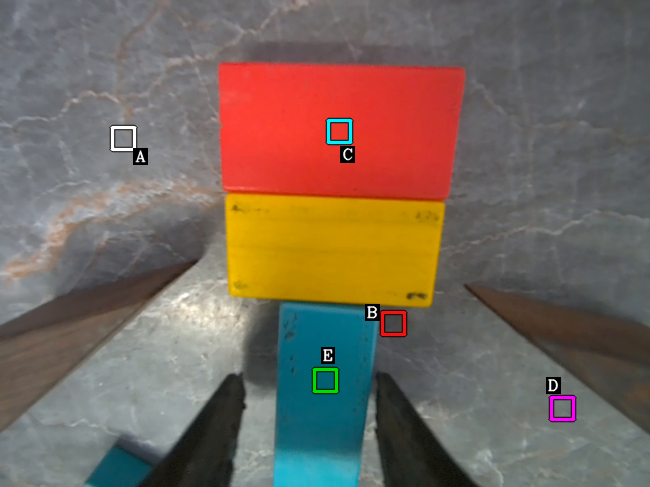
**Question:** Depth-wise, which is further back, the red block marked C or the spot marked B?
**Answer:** The spot marked B.

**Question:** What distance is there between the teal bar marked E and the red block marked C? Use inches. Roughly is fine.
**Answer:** 3 inches.

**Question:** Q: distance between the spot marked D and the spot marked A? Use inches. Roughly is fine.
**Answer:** 7 inches.

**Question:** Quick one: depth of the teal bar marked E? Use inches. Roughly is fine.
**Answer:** 3 inches.

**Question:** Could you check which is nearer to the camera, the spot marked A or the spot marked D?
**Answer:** The spot marked A.

